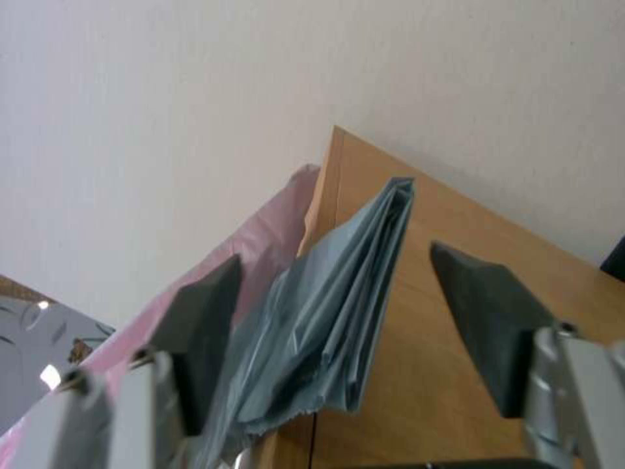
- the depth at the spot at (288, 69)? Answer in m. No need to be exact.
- About 0.39m
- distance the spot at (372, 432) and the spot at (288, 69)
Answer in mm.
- About 345mm
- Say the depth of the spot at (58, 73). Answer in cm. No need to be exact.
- About 42cm
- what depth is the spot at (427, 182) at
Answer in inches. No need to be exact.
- About 16in
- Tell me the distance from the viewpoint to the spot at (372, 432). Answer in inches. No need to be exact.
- About 5in
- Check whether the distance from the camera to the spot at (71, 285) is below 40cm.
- No
